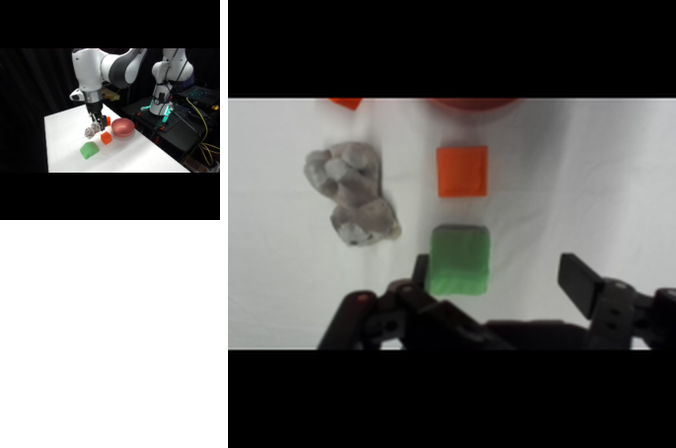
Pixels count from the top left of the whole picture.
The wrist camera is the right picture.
Given the triangle at (460,260) and the orange cube at (463,171), return the one farther from the camera.
triangle

Can you tell whether the orange cube at (463,171) is broader than 100 mm? True or false?
false

